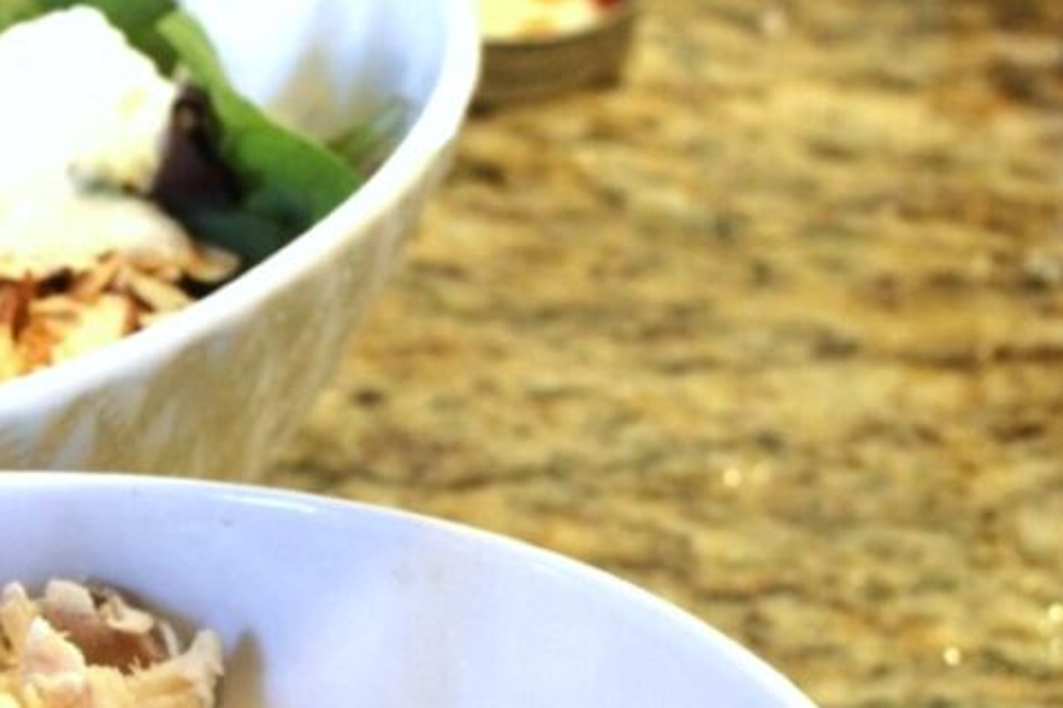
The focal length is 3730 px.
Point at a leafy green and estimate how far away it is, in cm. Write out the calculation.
Location: (256, 158)
Endpoints: (174, 14), (296, 234)
Size in the image = sqrt((296 - 174)**2 + (234 - 14)**2) = 252 px
Real size ~ 3.5 cm
Distance from the camera = focal length * real size / size in the image = 3730 * 3.5 / 252 = 51.8 cm
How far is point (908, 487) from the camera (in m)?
0.571
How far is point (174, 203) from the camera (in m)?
0.528
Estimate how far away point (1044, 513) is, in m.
0.568
